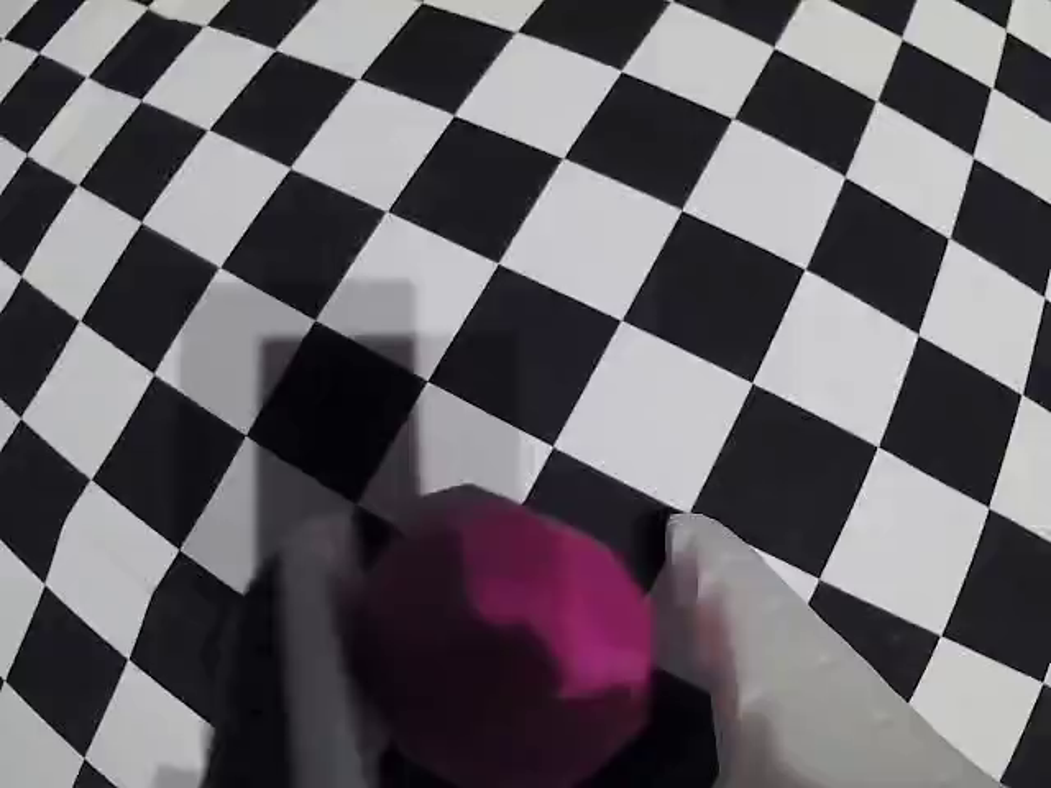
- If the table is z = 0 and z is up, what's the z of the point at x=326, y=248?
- It's 0.0 centimetres up.
